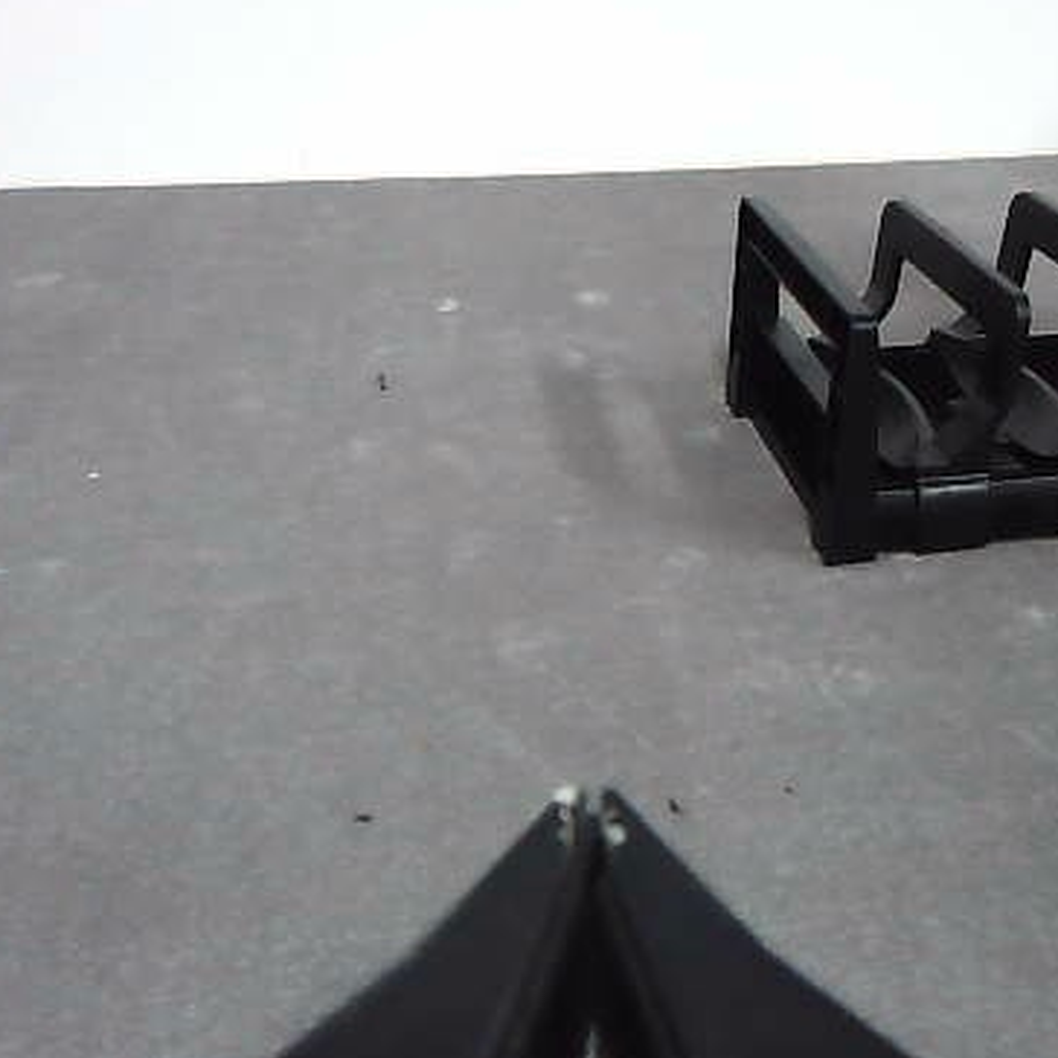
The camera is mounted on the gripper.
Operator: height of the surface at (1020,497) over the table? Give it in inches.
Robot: 0.6
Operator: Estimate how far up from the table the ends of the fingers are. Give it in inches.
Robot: 4.8
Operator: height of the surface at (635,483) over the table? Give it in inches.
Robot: 0.0
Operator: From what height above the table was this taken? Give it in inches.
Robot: 8.5
